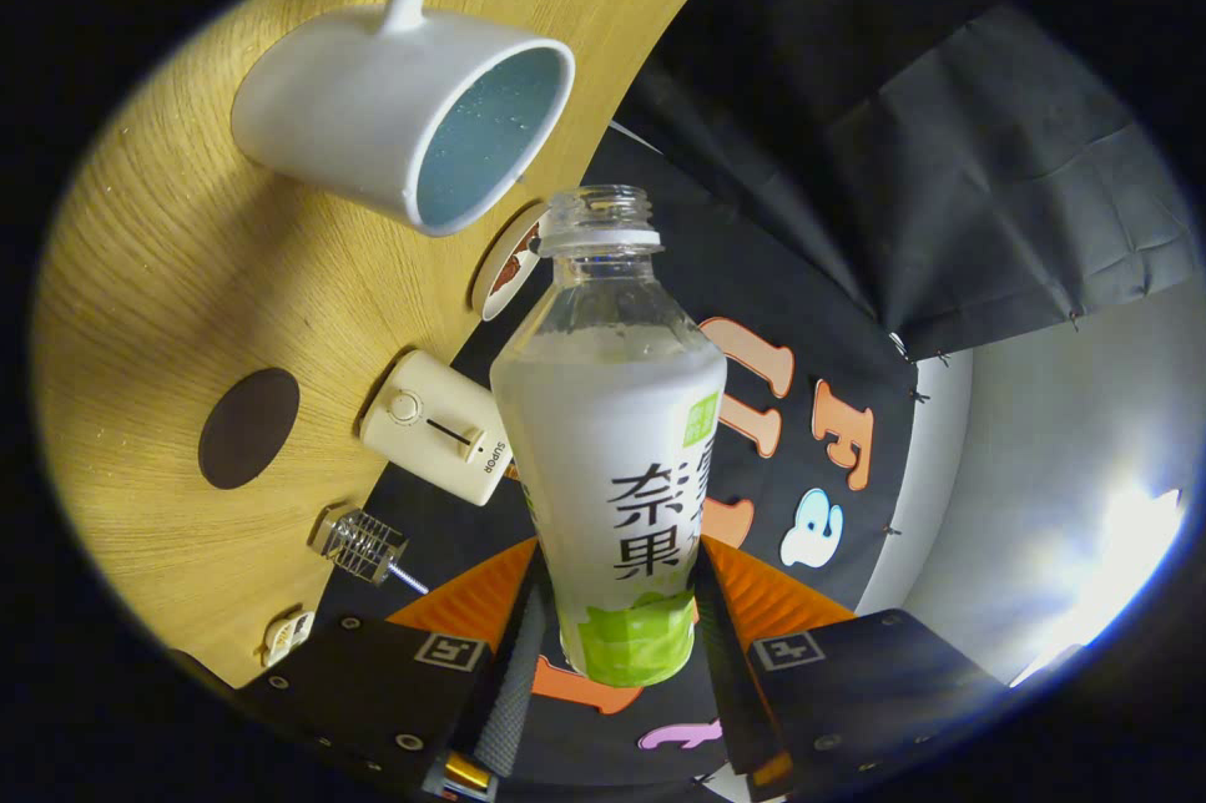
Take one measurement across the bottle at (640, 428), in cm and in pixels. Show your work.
Real size: about 4.9 cm
Opposite edges: (517, 462), (717, 408)
Size in pixels = sqrt((717 - 517)^2 + (462 - 408)^2) = 207 px
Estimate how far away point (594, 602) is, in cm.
10.3
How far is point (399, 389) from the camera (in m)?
0.32
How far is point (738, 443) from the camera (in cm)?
77.7
